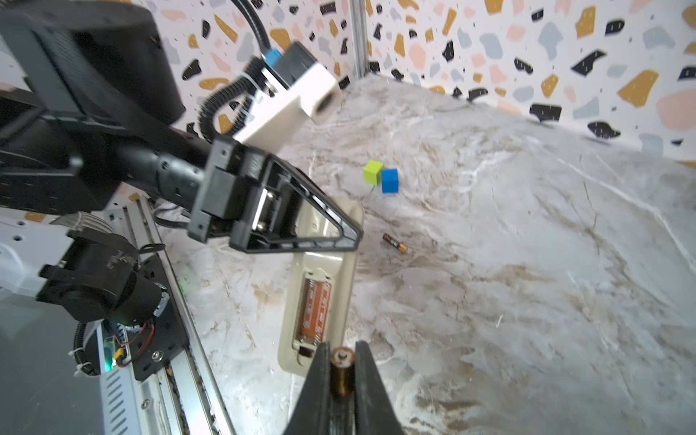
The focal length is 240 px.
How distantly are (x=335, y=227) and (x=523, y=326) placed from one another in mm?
277

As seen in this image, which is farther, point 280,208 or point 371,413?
point 280,208

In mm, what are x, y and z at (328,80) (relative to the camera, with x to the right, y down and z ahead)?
(-10, -90, 176)

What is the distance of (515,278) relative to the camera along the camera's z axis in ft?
1.08

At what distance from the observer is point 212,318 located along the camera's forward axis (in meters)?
0.37

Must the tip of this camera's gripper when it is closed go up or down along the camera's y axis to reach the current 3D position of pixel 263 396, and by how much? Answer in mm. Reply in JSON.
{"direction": "down", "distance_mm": 156}

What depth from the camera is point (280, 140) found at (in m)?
0.20

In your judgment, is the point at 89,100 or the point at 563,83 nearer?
the point at 89,100

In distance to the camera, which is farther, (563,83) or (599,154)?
(563,83)

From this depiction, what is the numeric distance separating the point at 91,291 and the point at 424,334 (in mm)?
400

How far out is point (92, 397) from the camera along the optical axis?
0.33 meters

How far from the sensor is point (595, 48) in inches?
16.48

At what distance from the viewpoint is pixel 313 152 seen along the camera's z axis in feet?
1.89

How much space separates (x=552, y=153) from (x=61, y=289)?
0.74 metres

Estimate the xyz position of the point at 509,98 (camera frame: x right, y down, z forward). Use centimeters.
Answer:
(38.0, -24.9, 55.6)

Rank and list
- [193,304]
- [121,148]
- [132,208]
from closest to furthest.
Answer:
[121,148], [193,304], [132,208]

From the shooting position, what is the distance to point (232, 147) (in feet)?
0.49

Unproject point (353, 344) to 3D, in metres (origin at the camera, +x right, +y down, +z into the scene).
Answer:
(0.014, 0.155, 0.313)

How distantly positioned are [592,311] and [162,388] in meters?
0.55

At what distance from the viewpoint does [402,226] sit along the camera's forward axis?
16.11 inches

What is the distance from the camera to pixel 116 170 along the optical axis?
18.3cm

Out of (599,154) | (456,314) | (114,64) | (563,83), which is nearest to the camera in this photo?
(114,64)

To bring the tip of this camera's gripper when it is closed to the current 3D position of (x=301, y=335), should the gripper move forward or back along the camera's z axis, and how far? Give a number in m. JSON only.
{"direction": "forward", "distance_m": 0.091}

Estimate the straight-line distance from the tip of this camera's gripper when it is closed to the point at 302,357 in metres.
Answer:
0.10

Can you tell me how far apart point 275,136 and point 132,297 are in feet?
1.07

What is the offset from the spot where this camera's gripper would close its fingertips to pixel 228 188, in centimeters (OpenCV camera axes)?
(-6.8, -6.5, 5.4)

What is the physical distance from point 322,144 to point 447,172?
29.3 cm
